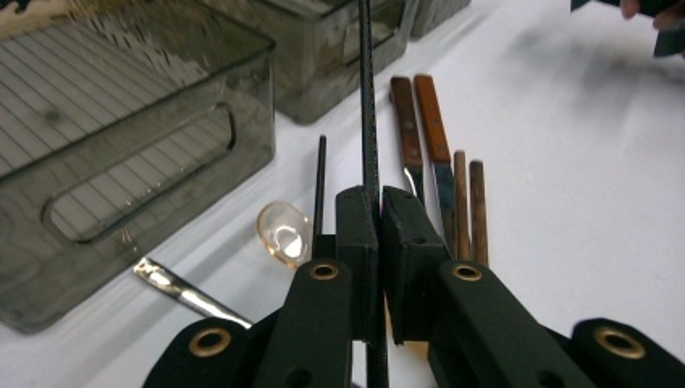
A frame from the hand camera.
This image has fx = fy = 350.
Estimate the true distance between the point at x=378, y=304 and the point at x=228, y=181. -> The actual distance between the point at x=378, y=304 and the point at x=228, y=181 is close to 5.5 in.
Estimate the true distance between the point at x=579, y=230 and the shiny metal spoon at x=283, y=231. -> The actual distance between the point at x=579, y=230 and the shiny metal spoon at x=283, y=231 is close to 7.3 in.
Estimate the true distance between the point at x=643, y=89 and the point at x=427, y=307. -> The actual distance between the point at x=643, y=89 and the point at x=427, y=307 is close to 15.9 in.
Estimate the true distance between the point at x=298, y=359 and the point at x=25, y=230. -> The actual distance between the point at x=298, y=359 and the point at x=25, y=230 is close to 4.8 in.
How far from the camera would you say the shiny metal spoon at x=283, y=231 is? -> From the lens, the shiny metal spoon at x=283, y=231 is about 7.6 in away.
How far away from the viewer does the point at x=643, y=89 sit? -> The z-distance from the camera to the point at x=643, y=89 is 13.5 in.
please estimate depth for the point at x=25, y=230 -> In camera coordinates, the point at x=25, y=230 has a depth of 4.6 in.
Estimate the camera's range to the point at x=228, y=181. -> Relative to the camera, the point at x=228, y=181 sits at a depth of 7.8 in.
